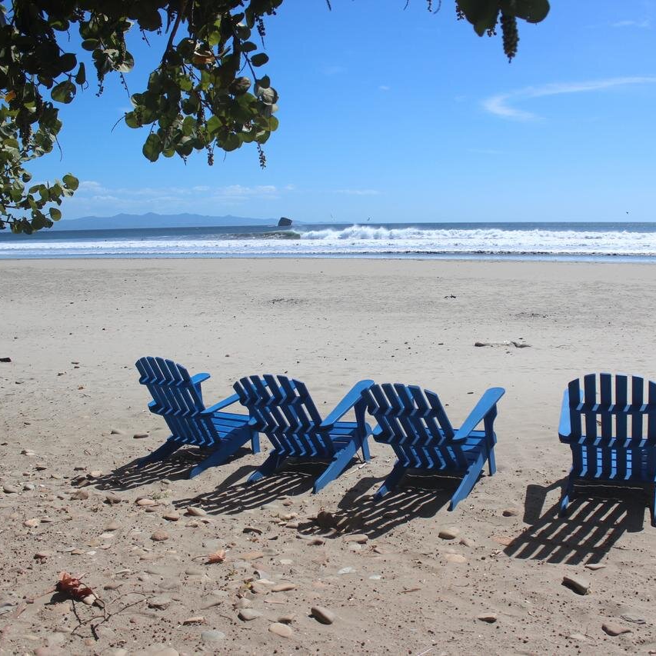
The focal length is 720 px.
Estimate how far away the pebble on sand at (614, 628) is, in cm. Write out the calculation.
Opposite edges: (602, 623), (629, 632)
Physical size ≈ 12.4 cm
Apparent size = √((629 - 602)² + (632 - 623)²) = 28 px
Distance from the camera = focal length × physical size / apparent size = 720 × 12.4 / 28 = 318.9 cm
